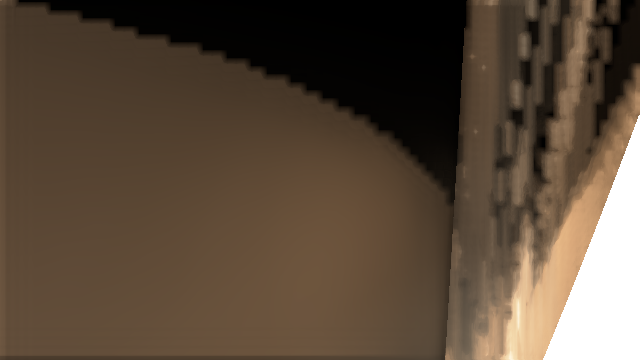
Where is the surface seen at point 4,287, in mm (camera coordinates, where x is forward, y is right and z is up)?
(127, -89, -30)

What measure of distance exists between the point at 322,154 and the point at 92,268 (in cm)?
11.6

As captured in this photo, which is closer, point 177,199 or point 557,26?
point 177,199

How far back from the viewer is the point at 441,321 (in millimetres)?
481

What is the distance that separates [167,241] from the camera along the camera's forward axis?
0.545 feet

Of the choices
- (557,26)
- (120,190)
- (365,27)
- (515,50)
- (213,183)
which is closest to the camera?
(120,190)

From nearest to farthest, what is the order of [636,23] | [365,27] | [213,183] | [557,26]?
1. [213,183]
2. [365,27]
3. [636,23]
4. [557,26]

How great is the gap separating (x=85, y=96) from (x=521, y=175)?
30.3 centimetres

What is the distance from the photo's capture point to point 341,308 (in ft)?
0.96

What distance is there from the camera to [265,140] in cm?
18.9

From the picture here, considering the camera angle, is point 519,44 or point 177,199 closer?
point 177,199

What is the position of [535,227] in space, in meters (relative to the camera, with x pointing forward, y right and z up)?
(0.354, 0.170, -0.037)

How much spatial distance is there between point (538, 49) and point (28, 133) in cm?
27.6

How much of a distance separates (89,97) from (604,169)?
30.2 centimetres

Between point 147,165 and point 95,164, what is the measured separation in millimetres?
17

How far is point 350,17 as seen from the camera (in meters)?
0.21

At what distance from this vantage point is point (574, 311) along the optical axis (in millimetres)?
23

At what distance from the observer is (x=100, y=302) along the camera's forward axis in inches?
5.99

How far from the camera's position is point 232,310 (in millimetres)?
207

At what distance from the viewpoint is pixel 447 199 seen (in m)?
0.38

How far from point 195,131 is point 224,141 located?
14mm

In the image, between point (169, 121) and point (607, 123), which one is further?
point (607, 123)

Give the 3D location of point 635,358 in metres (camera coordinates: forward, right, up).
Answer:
(0.360, 0.253, -0.143)
